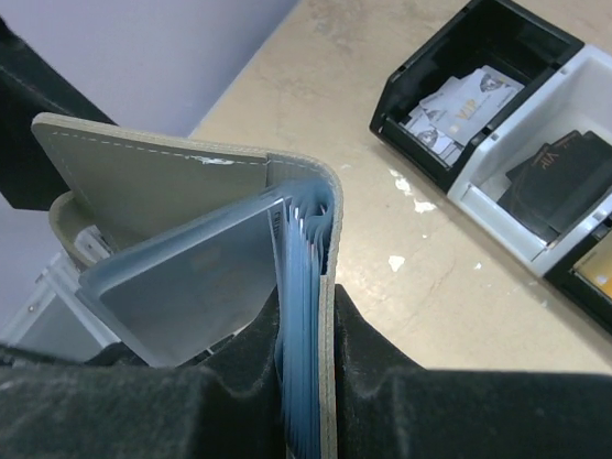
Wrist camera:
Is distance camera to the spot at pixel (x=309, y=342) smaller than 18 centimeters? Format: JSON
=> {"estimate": true}
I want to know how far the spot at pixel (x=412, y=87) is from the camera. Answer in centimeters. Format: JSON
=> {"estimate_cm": 48.0}
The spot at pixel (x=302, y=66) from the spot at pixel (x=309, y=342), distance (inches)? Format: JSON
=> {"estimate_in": 21.9}
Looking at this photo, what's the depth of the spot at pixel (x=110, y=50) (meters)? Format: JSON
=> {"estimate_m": 0.503}
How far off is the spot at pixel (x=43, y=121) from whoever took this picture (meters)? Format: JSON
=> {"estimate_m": 0.111}
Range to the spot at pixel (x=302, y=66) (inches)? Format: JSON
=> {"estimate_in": 23.2}
